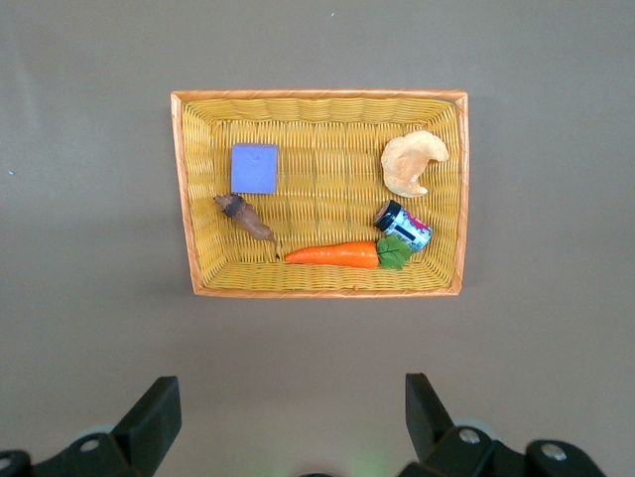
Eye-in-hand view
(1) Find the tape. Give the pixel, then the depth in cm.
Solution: I'd need a view that shows the tape, and this one doesn't.
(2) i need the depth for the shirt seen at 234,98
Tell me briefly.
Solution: I can't tell, because I don't see any shirt.
